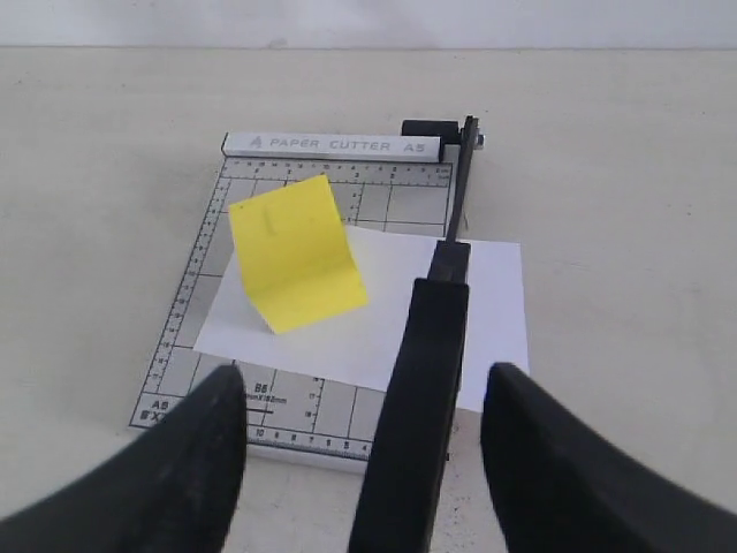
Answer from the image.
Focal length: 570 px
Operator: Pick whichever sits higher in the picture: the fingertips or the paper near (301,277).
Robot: The paper near (301,277).
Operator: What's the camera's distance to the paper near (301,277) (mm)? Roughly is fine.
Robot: About 297 millimetres.
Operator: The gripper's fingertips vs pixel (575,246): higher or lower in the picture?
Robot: Lower.
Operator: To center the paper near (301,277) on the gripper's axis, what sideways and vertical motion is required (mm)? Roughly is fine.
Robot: 32 millimetres to the left, 44 millimetres down.
